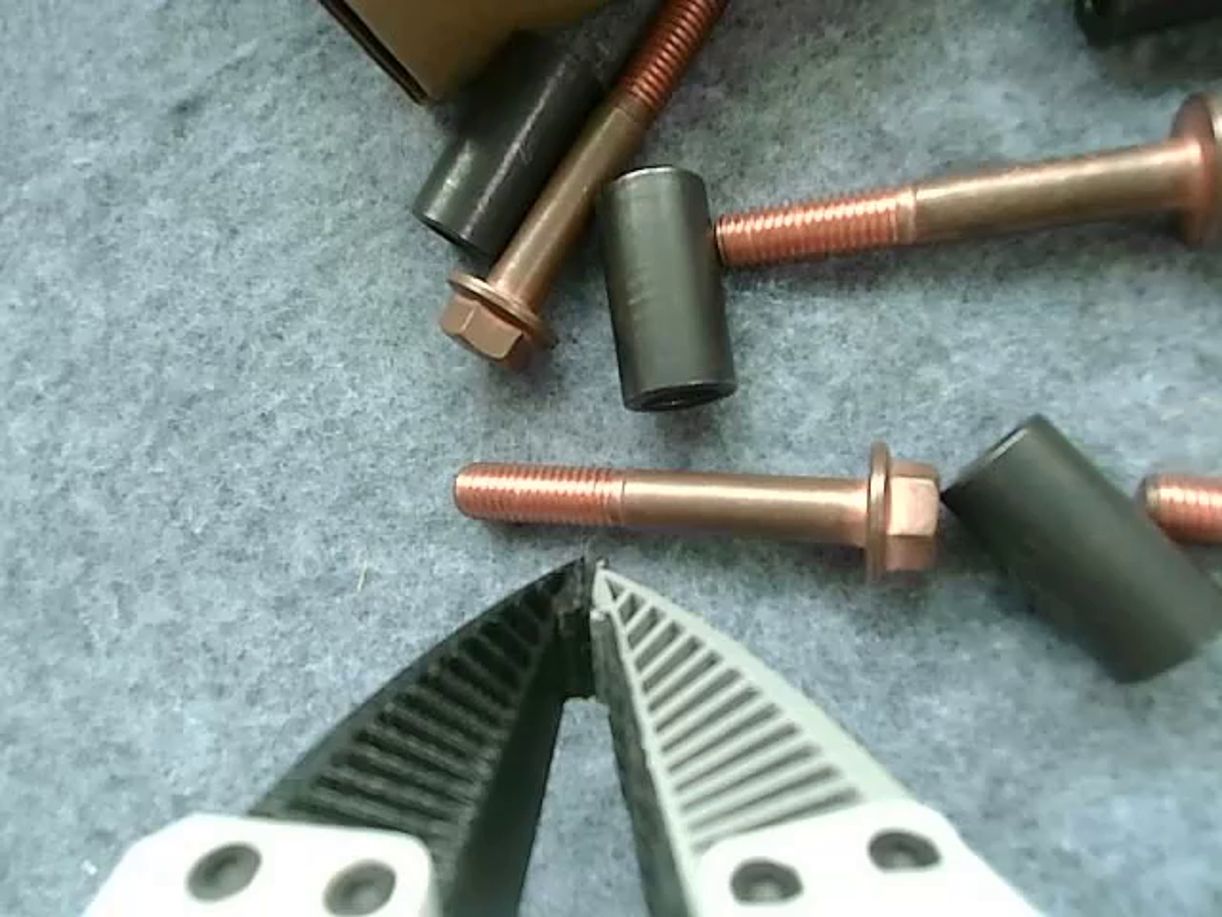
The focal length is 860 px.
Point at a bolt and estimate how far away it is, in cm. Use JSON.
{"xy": [697, 501], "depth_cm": 13.2}
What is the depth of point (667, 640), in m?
0.11
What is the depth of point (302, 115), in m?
0.16
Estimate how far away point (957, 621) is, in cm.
13.0
